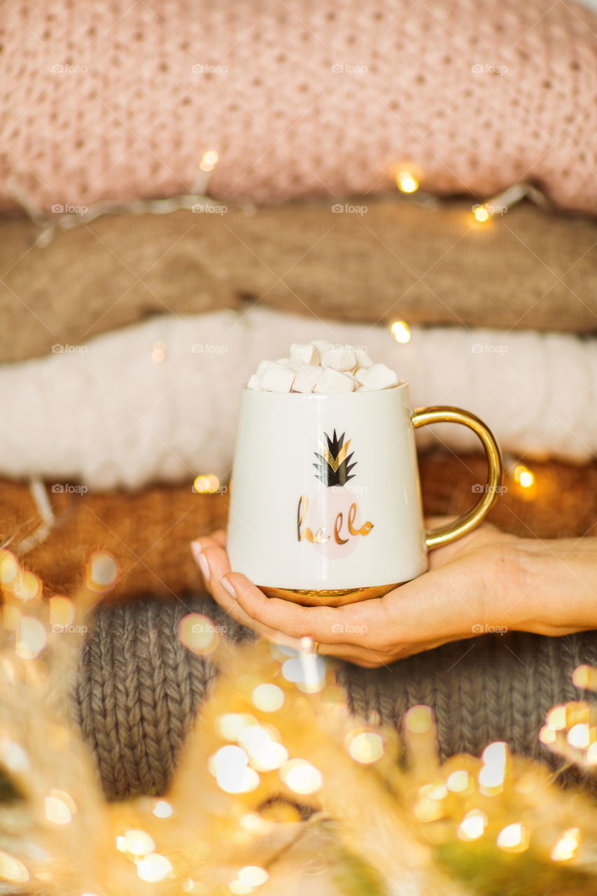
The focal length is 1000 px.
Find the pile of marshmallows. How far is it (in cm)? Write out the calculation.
Pixel: (322, 370)
Edge pixels: (250, 377), (392, 370)
Span in pixels = √((392 − 250)² + (377 − 370)²) = 142 px
Actual span ≈ 6.7 cm
Distance from the camera = focal length × actual span ÷ span in pixels = 1000 × 6.7 ÷ 142 = 47.2 cm
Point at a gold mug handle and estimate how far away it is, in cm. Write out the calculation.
Pixel: (491, 482)
Edge pixels: (460, 409), (466, 532)
Span in pixels = √((466 − 460)² + (532 − 409)²) = 123 px
Actual span ≈ 6.1 cm
Distance from the camera = focal length × actual span ÷ span in pixels = 1000 × 6.1 ÷ 123 = 49.6 cm
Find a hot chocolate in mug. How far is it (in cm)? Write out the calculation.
Pixel: (338, 493)
Edge pixels: (230, 522), (497, 447)
Span in pixels = √((497 − 230)² + (522 − 447)²) = 277 px
Actual span ≈ 12.8 cm
Distance from the camera = focal length × actual span ÷ span in pixels = 1000 × 12.8 ÷ 277 = 46.2 cm
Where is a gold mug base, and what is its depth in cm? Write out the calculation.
Pixel: (328, 594)
Edge pixels: (267, 596), (403, 583)
Span in pixels = √((403 − 267)² + (596 − 583)²) = 137 px
Actual span ≈ 6.4 cm
Distance from the camera = focal length × actual span ÷ span in pixels = 1000 × 6.4 ÷ 137 = 46.7 cm
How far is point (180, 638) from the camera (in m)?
0.553
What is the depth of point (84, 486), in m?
0.540
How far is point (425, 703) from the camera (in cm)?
55.4
